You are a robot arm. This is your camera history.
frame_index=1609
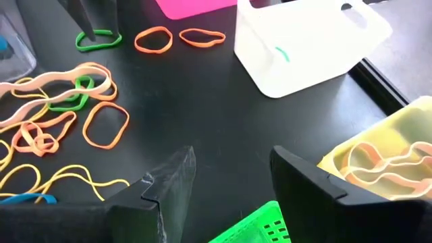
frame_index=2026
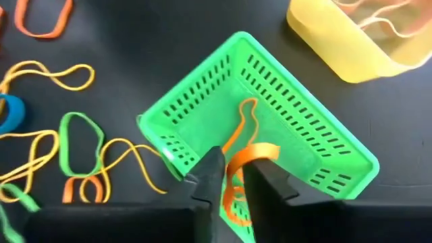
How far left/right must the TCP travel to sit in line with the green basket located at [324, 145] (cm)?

right: 8.5 cm

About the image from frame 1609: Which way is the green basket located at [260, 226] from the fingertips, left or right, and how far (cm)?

right: 3.6 cm

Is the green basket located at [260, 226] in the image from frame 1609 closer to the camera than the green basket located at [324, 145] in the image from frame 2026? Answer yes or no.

no

